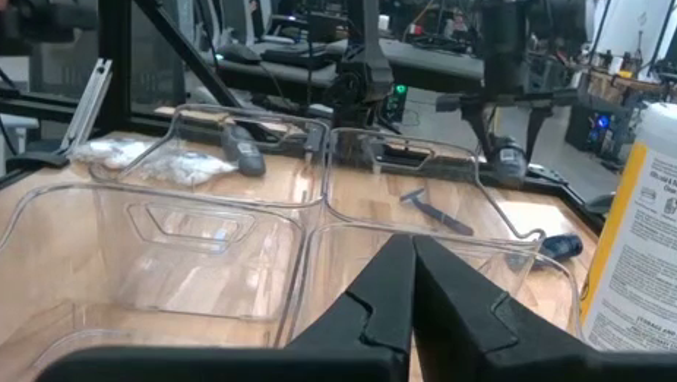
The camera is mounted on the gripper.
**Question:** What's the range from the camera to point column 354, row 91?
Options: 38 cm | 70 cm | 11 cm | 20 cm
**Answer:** 70 cm

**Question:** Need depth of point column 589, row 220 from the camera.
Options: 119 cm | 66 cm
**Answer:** 66 cm

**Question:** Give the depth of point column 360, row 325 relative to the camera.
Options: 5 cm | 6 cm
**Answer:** 6 cm

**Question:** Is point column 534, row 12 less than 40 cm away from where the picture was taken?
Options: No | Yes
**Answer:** No

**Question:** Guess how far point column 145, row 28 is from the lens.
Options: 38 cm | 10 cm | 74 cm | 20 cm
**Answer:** 74 cm

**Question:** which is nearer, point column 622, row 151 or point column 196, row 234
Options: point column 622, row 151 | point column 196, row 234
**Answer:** point column 196, row 234

